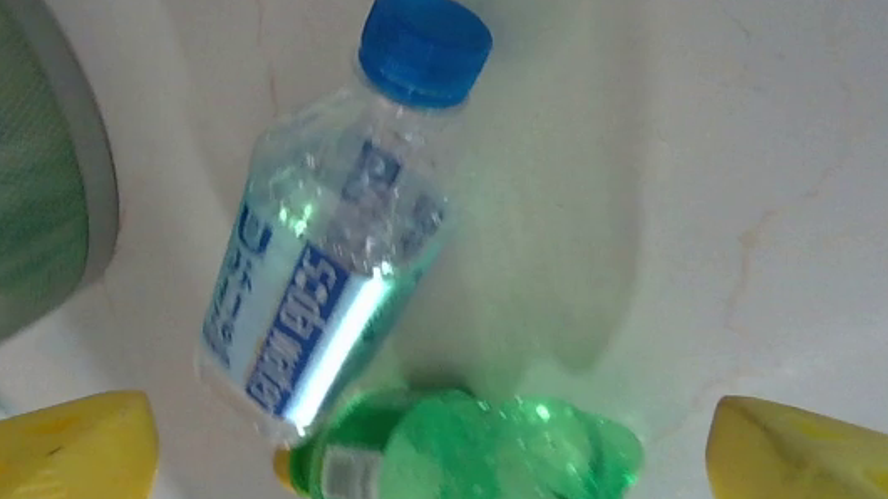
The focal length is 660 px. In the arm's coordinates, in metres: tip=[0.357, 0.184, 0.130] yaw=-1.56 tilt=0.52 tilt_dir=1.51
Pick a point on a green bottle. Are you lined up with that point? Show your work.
Green bottle: at (469, 489)
Spot straight below the gripper: (634, 163)
Gap right in the image ≈ -0.022 m
Gap up in the image ≈ -0.088 m
Image right, in the arm's axes = (cos(yaw), sin(yaw)) = (cos(-1.56), sin(-1.56)) = (0.011, -1.000)
Image up, in the arm's axes = (-sin(yaw), cos(yaw)) = (1.000, 0.011)
Move = gap right · image right + gap up · image up = -0.022 · (0.011, -1.000) + (-0.088) · (1.000, 0.011) = (-0.088, 0.021) m
Goal = tip + move = (0.357, 0.184) + (-0.088, 0.021) = (0.269, 0.205) m
Distance to move = √((-0.088)² + 0.021²) = 0.090 m
Lined up (within 0.02 m)? 0.090 ≥ 0.02, so no
